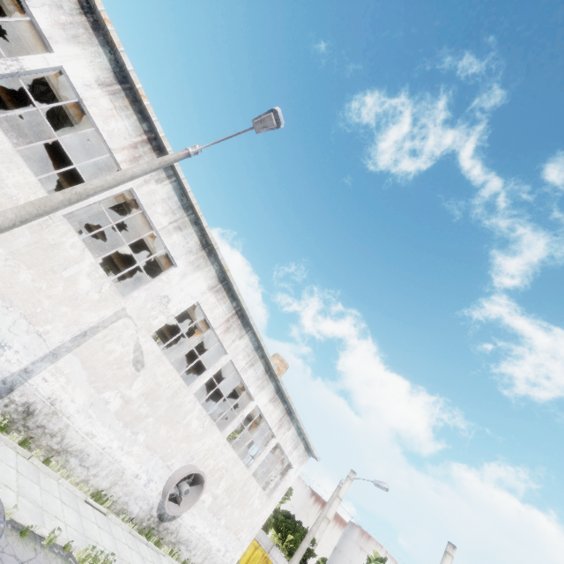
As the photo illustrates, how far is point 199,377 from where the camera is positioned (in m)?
14.8

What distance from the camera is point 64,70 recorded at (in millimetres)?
9422

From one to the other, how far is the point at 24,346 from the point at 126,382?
391 cm

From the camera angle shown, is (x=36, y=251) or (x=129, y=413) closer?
(x=36, y=251)

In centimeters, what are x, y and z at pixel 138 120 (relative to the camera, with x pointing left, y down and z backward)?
(562, -634, -1106)

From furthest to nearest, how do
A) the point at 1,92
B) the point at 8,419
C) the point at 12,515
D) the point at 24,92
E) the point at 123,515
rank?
the point at 24,92 → the point at 1,92 → the point at 123,515 → the point at 8,419 → the point at 12,515

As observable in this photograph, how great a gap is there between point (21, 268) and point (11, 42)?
58.6ft

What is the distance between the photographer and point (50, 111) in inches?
760

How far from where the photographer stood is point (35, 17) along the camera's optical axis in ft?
28.7

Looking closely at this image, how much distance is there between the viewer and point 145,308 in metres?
12.3

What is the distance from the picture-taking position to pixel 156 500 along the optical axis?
13953 mm

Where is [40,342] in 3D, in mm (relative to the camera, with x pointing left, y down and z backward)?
(8540, 2139, -9992)

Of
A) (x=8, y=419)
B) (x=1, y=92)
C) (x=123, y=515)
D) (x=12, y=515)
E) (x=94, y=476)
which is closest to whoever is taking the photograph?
(x=12, y=515)

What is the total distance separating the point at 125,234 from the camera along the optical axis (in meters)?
24.3

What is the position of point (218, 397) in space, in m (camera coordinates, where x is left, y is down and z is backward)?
(6.99, 12.68, -30.86)

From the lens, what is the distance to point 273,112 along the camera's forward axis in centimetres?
723

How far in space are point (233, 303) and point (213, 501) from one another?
11786 millimetres

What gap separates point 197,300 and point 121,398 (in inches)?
208

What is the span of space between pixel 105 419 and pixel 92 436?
0.72m

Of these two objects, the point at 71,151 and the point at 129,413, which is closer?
the point at 129,413

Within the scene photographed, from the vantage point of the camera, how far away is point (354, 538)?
57.2 metres

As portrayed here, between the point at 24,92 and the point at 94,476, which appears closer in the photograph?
the point at 94,476

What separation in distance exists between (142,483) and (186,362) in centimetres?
1797
